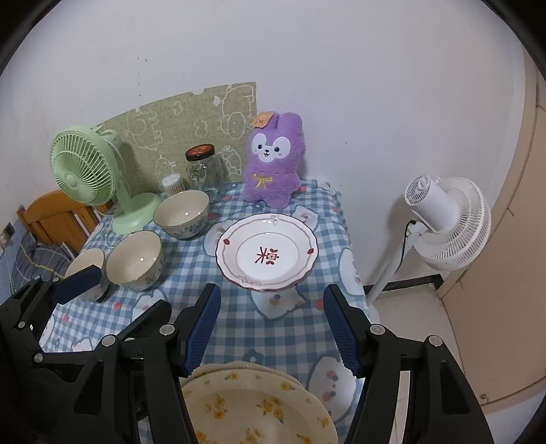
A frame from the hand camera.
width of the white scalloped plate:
18 cm
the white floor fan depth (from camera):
41 cm
